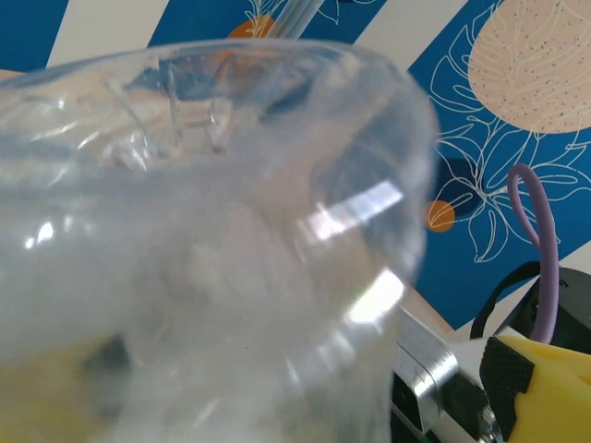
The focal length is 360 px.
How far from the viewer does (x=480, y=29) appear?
0.580 m

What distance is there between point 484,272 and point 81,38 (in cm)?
71.7

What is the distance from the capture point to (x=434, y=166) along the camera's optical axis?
2.157ft

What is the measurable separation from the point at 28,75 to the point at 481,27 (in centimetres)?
64.3

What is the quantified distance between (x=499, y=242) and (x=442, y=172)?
0.157 metres

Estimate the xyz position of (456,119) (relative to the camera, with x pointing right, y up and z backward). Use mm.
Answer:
(278, 176, -625)

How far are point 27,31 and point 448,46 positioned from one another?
59.8cm

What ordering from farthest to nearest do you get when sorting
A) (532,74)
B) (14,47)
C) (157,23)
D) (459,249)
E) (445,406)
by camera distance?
(459,249) → (532,74) → (157,23) → (14,47) → (445,406)

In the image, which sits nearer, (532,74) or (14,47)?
(14,47)

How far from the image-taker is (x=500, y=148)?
1.979 ft

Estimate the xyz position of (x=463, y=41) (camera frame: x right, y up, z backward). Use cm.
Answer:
(27.6, 29.8, -59.5)

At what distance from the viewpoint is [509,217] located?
2.033 feet

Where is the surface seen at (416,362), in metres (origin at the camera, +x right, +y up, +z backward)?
(0.047, -0.055, -0.142)

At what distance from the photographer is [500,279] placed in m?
0.648

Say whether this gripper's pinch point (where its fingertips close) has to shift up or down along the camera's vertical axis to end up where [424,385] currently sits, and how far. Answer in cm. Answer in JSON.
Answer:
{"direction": "down", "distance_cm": 2.7}

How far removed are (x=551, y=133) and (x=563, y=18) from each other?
0.163 metres

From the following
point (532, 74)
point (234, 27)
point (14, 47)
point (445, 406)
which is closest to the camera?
point (445, 406)

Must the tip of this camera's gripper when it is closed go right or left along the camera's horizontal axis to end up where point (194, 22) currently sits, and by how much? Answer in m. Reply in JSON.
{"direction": "left", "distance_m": 0.156}

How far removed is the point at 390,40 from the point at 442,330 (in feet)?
1.832

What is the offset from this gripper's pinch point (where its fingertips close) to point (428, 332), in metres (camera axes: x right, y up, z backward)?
(0.053, -0.012, -0.056)

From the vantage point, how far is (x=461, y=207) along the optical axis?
65.2 centimetres

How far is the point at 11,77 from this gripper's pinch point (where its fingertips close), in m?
0.500

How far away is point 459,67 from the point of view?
0.606 meters

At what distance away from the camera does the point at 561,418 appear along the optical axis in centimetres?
6.6

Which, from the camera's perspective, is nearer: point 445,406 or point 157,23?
point 445,406

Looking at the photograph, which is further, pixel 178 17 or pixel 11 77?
pixel 178 17

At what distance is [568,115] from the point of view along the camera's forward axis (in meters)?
0.551
